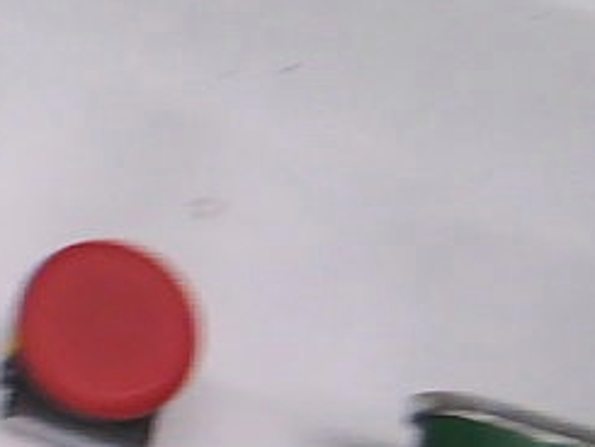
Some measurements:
Can you tell how far the red button at (108, 326) is from the camera?
[A] 106 cm
[B] 50 cm
[C] 24 cm
Answer: C
the red button at (108, 326), width
[A] 4 cm
[B] 6 cm
Answer: A
